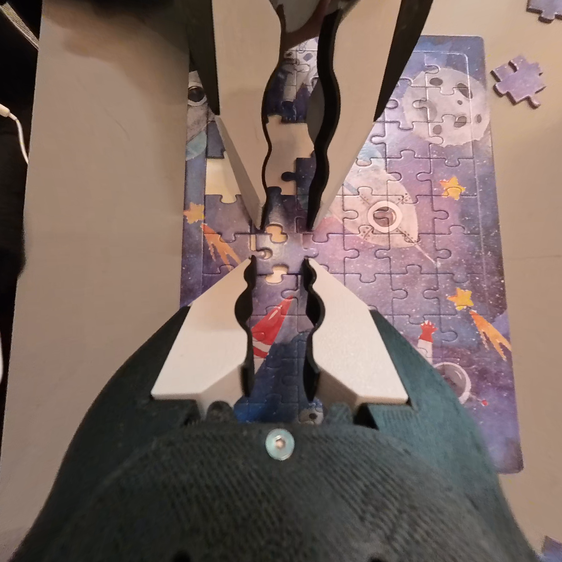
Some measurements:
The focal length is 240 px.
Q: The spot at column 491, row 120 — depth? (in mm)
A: 169 mm
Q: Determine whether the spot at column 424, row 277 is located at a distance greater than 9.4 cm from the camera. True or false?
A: true
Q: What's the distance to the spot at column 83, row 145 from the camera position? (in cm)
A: 16.3 cm
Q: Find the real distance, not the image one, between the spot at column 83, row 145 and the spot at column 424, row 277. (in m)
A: 0.250 m
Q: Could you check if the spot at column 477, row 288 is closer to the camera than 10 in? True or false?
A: true
